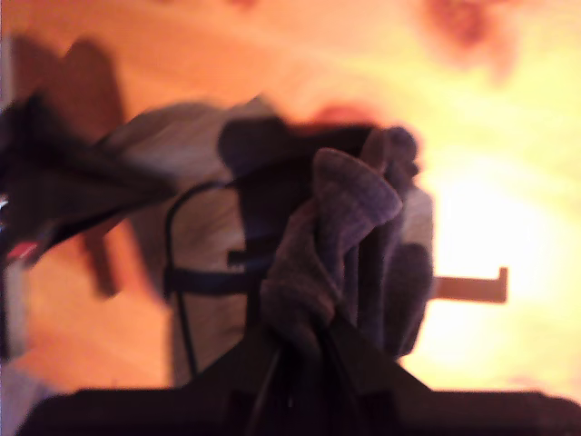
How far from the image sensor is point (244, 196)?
244 millimetres

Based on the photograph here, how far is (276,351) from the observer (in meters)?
0.09

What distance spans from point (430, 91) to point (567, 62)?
67 millimetres

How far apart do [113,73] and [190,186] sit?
0.10 m

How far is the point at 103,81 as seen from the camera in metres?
0.27

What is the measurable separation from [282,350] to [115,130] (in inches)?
8.82

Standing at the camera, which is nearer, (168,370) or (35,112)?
(35,112)

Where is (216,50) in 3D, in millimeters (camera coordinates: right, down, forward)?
(-49, -103, 255)

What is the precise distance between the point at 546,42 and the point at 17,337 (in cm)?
29.4

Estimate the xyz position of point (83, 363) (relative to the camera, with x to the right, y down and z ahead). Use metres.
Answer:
(-0.145, 0.100, 0.283)

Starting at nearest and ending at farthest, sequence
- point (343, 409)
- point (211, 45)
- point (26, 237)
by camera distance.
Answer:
point (343, 409), point (26, 237), point (211, 45)

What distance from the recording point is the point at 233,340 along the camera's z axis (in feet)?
0.82

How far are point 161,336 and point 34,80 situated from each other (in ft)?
0.65

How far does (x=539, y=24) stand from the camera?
0.21 m

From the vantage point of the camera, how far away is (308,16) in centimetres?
24.1

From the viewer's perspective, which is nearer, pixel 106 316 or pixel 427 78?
pixel 427 78

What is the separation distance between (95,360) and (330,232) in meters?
0.24

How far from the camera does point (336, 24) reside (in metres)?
0.24

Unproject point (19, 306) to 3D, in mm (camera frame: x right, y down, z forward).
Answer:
(-128, 41, 193)

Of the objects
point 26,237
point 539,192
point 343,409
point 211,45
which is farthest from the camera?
point 211,45

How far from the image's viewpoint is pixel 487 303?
0.725 ft

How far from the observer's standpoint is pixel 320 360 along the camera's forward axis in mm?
102
